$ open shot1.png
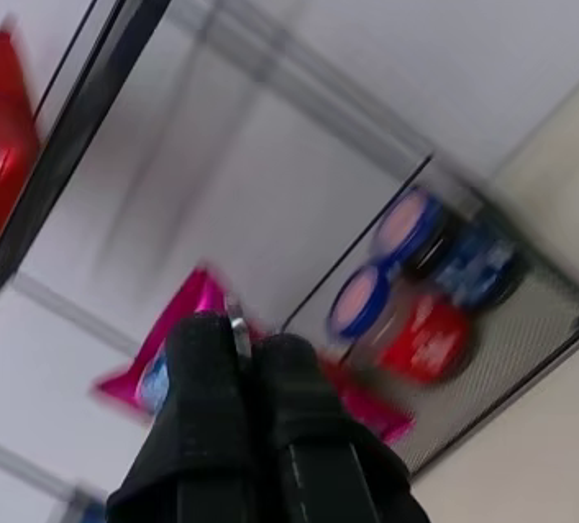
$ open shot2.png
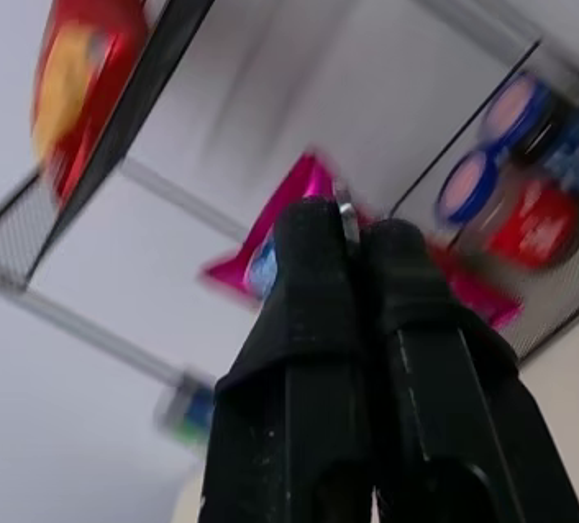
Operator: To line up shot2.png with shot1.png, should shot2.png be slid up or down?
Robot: down
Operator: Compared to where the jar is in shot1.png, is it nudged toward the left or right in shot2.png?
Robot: right
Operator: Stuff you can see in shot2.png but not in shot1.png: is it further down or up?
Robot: down
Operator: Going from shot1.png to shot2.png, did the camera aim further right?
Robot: no
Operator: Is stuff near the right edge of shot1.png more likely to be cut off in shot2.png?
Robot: yes
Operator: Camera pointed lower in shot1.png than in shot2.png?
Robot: no
